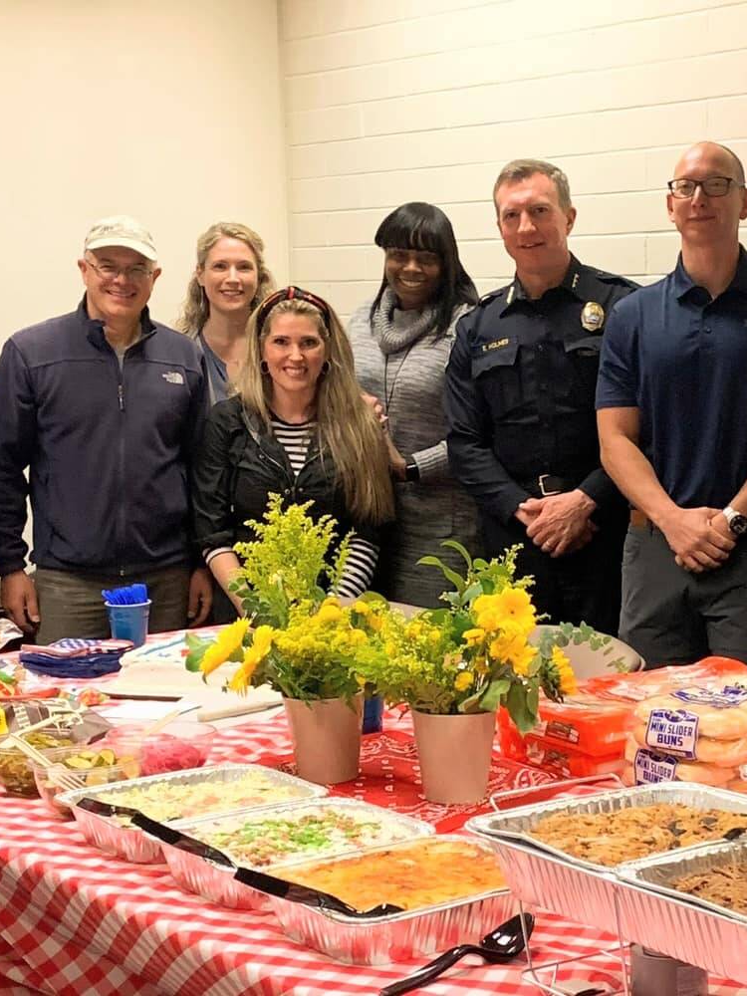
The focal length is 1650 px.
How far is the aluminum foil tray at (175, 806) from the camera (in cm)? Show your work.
Endpoints: (79, 831), (324, 790)
Physical size ≈ 31.7 cm
Size in pixels = √((324 - 79)² + (831 - 790)²) = 248 px
Depth = focal length × physical size / size in pixels = 1650 × 31.7 / 248 = 210.9 cm
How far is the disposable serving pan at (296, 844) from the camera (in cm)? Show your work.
Endpoints: (171, 874), (433, 827)
Physical size ≈ 30.9 cm
Size in pixels = √((433 - 171)² + (874 - 827)²) = 266 px
Depth = focal length × physical size / size in pixels = 1650 × 30.9 / 266 = 191.7 cm
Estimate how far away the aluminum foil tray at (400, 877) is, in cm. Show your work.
Endpoints: (280, 927), (505, 881)
Physical size ≈ 24.2 cm
Size in pixels = √((505 - 280)² + (927 - 881)²) = 230 px
Depth = focal length × physical size / size in pixels = 1650 × 24.2 / 230 = 173.6 cm
